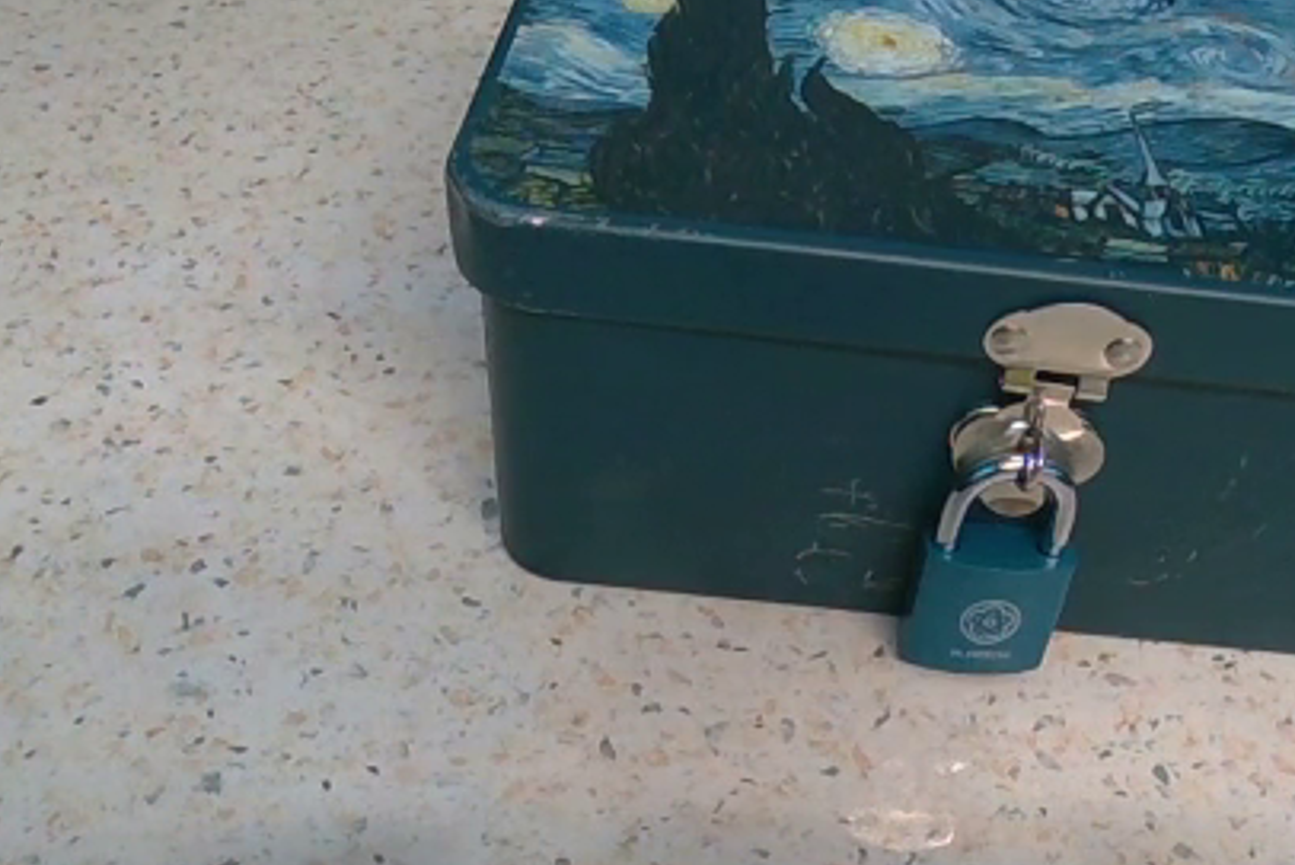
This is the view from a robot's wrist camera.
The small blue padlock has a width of 0.02 meters.
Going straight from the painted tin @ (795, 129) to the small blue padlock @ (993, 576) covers 0.07 meters.
